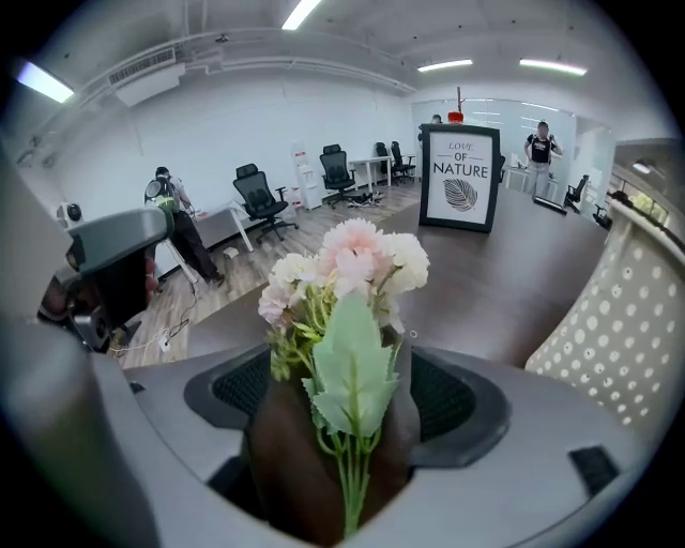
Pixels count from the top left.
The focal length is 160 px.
Depth of the spot at [293, 242] from the viewer?

approximately 2.16m

Tell me: the spot at [463, 161] or the spot at [314, 241], which is nearer the camera?

the spot at [463, 161]

Compute the depth of the spot at [239, 249] in camera coordinates.

approximately 2.36m

how far away is the spot at [362, 180] from the camera in this shot

approximately 3.77m

In this image, which is closer: the spot at [425, 387] or the spot at [350, 121]?

the spot at [425, 387]

